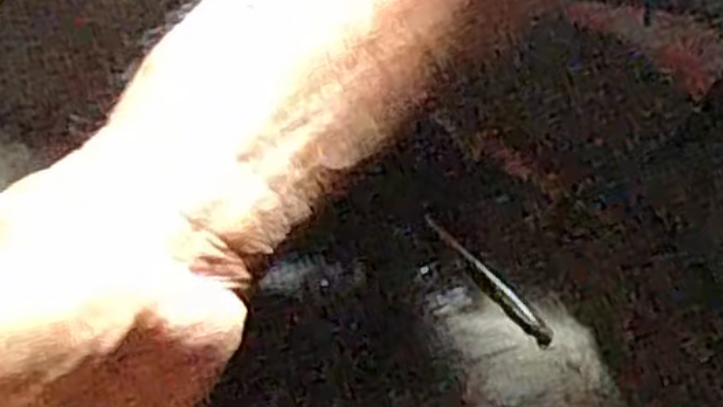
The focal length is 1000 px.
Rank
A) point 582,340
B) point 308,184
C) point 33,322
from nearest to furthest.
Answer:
point 33,322
point 308,184
point 582,340

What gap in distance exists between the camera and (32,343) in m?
0.211

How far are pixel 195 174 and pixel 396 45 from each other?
0.071 m

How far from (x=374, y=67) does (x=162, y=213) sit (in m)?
0.074

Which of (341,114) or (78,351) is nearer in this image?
(78,351)

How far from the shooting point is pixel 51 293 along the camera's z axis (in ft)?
0.704

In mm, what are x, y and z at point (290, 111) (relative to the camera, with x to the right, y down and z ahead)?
(-18, -23, 253)

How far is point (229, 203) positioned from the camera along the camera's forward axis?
0.242 m

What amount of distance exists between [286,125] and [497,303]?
36.4 cm

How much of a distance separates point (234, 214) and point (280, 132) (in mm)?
24

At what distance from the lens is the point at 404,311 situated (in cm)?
59.1

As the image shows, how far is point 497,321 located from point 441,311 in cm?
3.3

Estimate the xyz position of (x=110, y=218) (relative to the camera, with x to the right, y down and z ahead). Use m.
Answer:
(-0.058, 0.004, 0.226)

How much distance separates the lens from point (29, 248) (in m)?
0.217

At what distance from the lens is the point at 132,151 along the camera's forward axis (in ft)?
0.771

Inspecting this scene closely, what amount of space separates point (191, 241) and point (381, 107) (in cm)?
6.9

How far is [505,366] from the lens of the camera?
1.929ft

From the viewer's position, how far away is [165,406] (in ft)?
0.810

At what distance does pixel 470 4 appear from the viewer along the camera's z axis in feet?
0.950

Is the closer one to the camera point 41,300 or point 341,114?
point 41,300

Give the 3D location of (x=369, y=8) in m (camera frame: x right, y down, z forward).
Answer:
(0.002, -0.053, 0.269)

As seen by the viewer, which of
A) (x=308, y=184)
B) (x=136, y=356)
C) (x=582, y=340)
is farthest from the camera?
(x=582, y=340)

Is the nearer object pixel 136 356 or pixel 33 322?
pixel 33 322
